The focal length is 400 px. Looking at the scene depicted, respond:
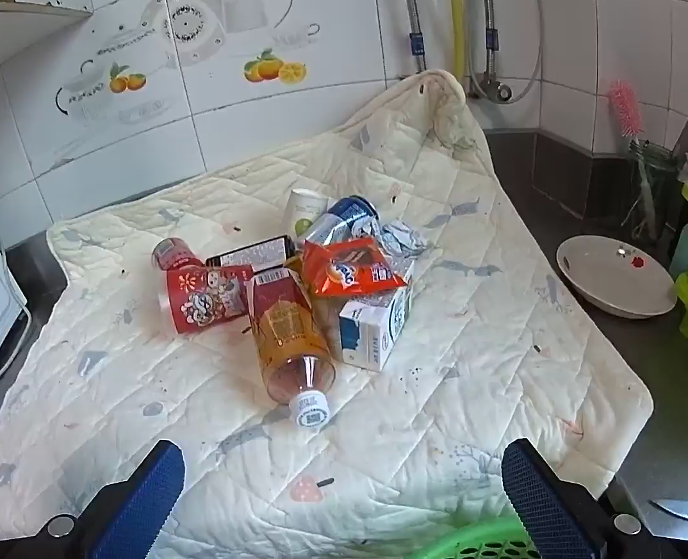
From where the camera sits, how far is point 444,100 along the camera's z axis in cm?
49.7

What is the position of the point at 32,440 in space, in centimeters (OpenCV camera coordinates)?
(-37.3, 17.7, 33.1)

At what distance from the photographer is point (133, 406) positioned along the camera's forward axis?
1.208 feet

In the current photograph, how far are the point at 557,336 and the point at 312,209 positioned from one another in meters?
0.345

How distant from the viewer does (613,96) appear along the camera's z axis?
1.632 feet

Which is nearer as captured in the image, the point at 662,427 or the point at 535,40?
the point at 662,427

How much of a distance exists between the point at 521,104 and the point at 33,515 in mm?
980

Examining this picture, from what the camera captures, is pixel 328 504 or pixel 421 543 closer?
pixel 328 504

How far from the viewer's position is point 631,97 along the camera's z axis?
47.1 centimetres

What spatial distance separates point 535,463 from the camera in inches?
3.37

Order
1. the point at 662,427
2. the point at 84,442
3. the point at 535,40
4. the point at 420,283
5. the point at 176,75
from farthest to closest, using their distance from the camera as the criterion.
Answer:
the point at 535,40
the point at 176,75
the point at 420,283
the point at 84,442
the point at 662,427

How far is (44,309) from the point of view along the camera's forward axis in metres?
0.594

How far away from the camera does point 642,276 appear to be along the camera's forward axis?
1.475 ft

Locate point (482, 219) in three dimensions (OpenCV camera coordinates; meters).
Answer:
(0.200, -0.090, 0.546)

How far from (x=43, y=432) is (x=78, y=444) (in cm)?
7.1

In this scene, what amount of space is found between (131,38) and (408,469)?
707 millimetres

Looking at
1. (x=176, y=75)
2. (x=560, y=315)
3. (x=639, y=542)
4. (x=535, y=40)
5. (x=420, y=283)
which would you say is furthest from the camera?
(x=535, y=40)

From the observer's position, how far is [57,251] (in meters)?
0.596

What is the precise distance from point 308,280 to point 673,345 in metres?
0.444

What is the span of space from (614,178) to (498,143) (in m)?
0.235

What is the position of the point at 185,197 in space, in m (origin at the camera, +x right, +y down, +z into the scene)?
(-0.265, -0.144, 0.620)

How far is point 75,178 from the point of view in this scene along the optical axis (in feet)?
1.905
